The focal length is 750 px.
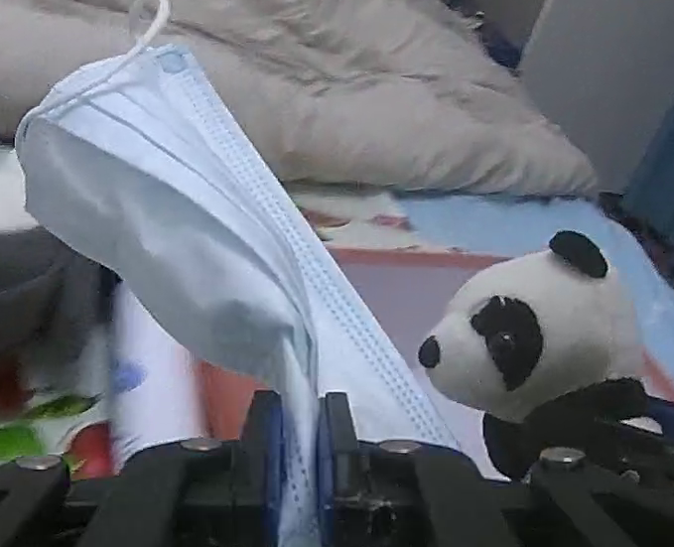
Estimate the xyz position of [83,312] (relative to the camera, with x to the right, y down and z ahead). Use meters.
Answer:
(-0.167, 0.027, 0.472)

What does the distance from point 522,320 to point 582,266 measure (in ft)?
0.08

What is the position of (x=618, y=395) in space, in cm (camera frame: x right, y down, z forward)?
(7.6, 3.3, 18.9)

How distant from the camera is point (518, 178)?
38.23 inches

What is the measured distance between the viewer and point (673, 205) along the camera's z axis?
94.64 inches

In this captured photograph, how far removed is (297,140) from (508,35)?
1474 mm

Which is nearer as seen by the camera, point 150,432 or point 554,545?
point 554,545

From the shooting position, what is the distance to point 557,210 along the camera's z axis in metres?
1.02

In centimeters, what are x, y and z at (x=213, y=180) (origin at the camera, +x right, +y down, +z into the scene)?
(-2.9, -2.2, 17.3)

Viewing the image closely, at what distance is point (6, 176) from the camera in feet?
1.59

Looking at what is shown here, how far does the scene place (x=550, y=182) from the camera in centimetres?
102.0

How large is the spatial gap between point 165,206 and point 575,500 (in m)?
0.12

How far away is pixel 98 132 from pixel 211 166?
31mm

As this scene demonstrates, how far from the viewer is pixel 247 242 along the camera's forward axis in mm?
163

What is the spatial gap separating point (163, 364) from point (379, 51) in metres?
0.75

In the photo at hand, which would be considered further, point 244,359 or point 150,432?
point 150,432

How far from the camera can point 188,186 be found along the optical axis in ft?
0.55

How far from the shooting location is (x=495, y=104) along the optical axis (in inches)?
43.11

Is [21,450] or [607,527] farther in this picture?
[21,450]

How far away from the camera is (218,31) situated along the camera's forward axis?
91.4 cm

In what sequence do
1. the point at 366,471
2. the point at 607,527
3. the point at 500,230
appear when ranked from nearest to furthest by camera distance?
the point at 607,527, the point at 366,471, the point at 500,230

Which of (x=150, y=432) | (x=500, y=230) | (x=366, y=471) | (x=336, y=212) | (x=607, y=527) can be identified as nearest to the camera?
(x=607, y=527)
